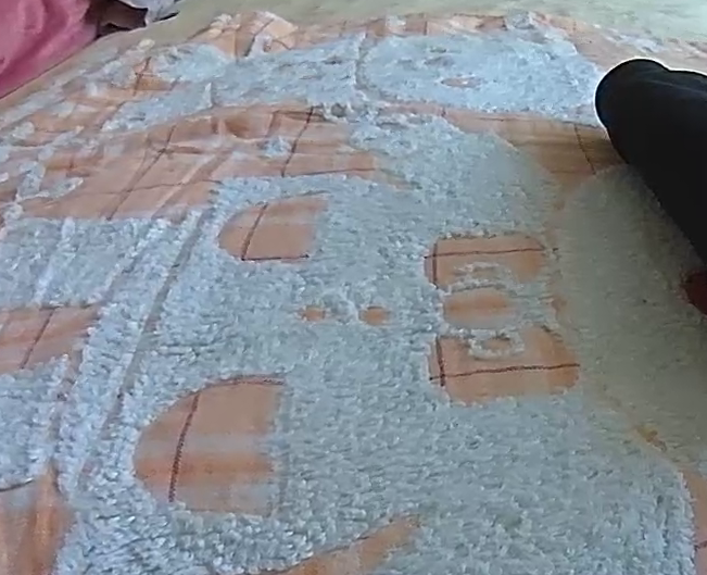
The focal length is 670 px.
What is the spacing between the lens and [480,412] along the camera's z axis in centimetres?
19.1

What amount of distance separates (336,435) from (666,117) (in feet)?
0.687

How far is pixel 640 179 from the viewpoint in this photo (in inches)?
12.71

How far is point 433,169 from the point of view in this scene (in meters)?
0.335

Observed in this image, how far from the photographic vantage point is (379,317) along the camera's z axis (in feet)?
0.775

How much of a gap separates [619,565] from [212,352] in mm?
148

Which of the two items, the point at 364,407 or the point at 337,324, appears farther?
the point at 337,324

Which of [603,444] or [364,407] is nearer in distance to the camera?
[603,444]

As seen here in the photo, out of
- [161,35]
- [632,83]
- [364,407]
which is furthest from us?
[161,35]

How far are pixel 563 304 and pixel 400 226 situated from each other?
3.30 inches

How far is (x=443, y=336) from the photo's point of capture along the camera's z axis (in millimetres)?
225

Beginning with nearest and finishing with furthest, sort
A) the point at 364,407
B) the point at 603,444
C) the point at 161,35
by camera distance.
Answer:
1. the point at 603,444
2. the point at 364,407
3. the point at 161,35

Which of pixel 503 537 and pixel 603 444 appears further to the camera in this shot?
pixel 603 444

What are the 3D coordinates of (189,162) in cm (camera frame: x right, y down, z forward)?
(-9.2, -7.0, 35.9)

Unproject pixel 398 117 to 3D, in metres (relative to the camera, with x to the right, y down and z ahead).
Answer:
(0.022, -0.101, 0.394)

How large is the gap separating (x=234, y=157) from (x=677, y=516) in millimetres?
288

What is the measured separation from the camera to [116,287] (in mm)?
266

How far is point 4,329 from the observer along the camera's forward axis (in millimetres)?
252

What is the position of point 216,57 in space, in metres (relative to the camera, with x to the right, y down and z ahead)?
(-0.124, -0.194, 0.539)

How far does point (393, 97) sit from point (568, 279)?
0.738 feet

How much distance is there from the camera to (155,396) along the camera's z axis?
0.694 ft

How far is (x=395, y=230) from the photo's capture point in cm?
28.8

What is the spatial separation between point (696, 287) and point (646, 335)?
0.046 meters
